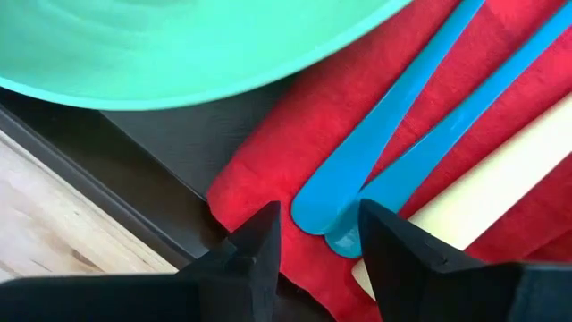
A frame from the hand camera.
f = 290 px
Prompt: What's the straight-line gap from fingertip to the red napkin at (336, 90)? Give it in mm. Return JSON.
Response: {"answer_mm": 45}

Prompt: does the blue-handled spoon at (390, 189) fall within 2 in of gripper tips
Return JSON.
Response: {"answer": true}

